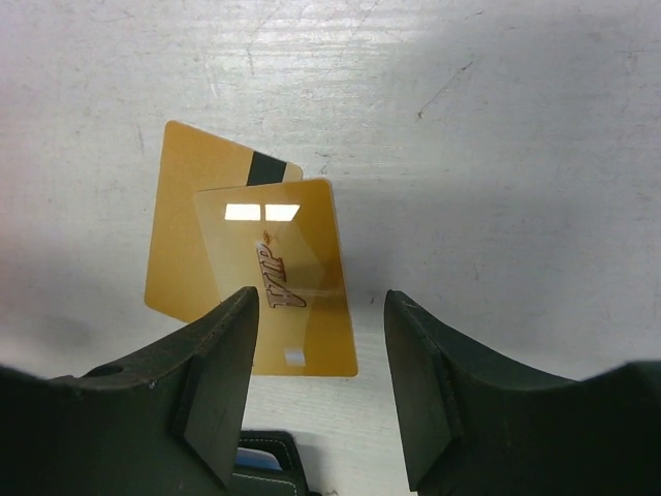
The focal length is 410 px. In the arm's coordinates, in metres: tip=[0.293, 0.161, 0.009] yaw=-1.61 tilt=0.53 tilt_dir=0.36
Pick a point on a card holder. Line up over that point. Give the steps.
Card holder: at (246, 479)
Where the gripper would land: (326, 285)
Offset right in the picture ≈ -0.032 m
Offset up in the picture ≈ -0.093 m
Picture right, in the arm's axes = (cos(yaw), sin(yaw)) = (cos(-1.61), sin(-1.61)) = (-0.039, -0.999)
Picture up, in the arm's axes = (-sin(yaw), cos(yaw)) = (0.999, -0.039)
Move = offset right × picture right + offset up × picture up = -0.032 × (-0.039, -0.999) + (-0.093) × (0.999, -0.039) = (-0.092, 0.036) m
Target = tip + move = (0.293, 0.161) + (-0.092, 0.036) = (0.201, 0.197) m
Length of the move = √((-0.092)² + 0.036²) = 0.099 m
Already lined up (within 0.02 m)? 0.099 ≥ 0.02, so no
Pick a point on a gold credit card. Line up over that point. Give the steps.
Gold credit card: at (270, 235)
Where the gripper would land: (326, 285)
Offset right in the picture ≈ -0.022 m
Offset up in the picture ≈ 0.019 m
Picture right, in the arm's axes = (cos(yaw), sin(yaw)) = (cos(-1.61), sin(-1.61)) = (-0.039, -0.999)
Picture up, in the arm's axes = (-sin(yaw), cos(yaw)) = (0.999, -0.039)
Move = offset right × picture right + offset up × picture up = -0.022 × (-0.039, -0.999) + 0.019 × (0.999, -0.039) = (0.020, 0.021) m
Target = tip + move = (0.293, 0.161) + (0.020, 0.021) = (0.313, 0.182) m
Length of the move = √(0.020² + 0.021²) = 0.029 m
Already lined up (within 0.02 m)? 0.029 ≥ 0.02, so no
